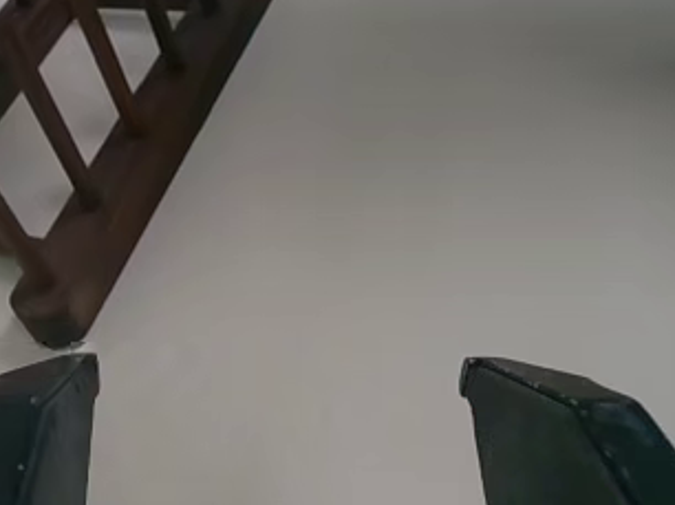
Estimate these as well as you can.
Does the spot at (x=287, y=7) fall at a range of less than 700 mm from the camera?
yep

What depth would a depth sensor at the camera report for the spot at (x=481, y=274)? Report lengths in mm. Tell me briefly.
The spot at (x=481, y=274) has a depth from the camera of 264 mm.

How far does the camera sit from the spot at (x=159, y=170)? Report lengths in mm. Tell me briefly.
The spot at (x=159, y=170) is at a depth of 299 mm.

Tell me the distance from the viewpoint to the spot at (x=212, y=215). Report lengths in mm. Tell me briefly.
Seen from the camera, the spot at (x=212, y=215) lies at a depth of 297 mm.

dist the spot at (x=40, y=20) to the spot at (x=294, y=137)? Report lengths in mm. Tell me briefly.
The spot at (x=40, y=20) and the spot at (x=294, y=137) are 134 mm apart.

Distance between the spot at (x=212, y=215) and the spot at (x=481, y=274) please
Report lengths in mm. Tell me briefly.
The spot at (x=481, y=274) lies at a distance from the spot at (x=212, y=215) of about 93 mm.

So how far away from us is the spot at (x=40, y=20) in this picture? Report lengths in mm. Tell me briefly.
The distance from the camera to the spot at (x=40, y=20) is 364 mm.

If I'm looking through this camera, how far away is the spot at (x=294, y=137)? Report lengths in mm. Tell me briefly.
Relative to the camera, the spot at (x=294, y=137) sits at a depth of 314 mm.

